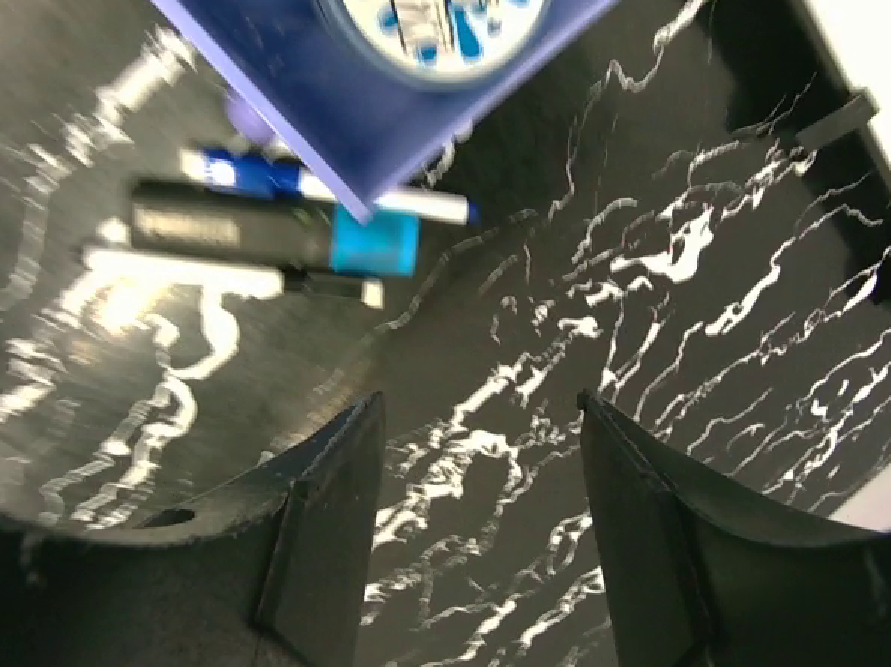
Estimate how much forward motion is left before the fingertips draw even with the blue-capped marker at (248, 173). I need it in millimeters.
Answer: 100mm along the approach axis.
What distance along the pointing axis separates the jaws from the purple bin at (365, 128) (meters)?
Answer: I'd say 0.110m.
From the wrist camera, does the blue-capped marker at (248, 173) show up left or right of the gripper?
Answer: Left, no doubt.
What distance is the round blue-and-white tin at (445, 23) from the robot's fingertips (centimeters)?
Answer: Estimated at 10.1cm.
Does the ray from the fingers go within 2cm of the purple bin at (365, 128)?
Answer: No.
